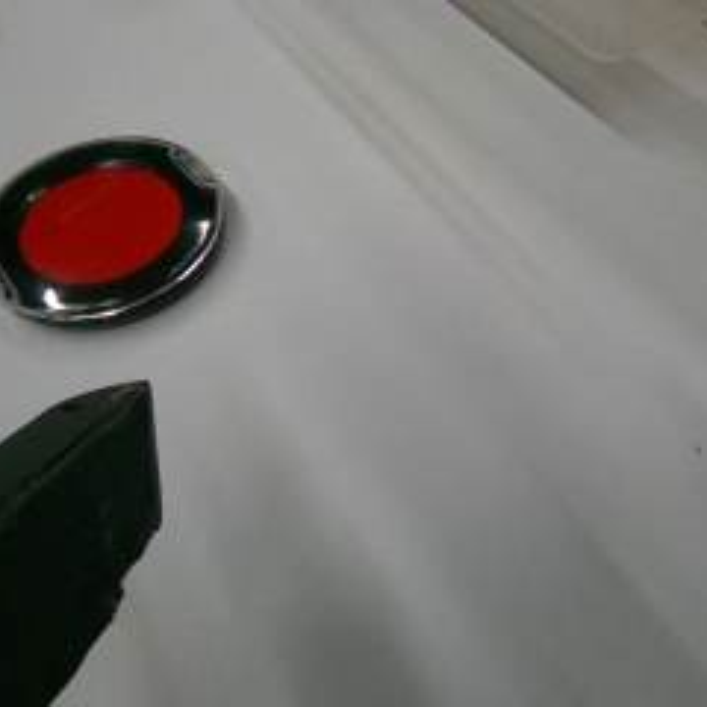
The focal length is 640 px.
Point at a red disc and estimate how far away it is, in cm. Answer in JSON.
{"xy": [101, 228], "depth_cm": 16.0}
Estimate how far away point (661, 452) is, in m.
0.137
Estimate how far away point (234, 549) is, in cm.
12.5
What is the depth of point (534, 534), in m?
0.127
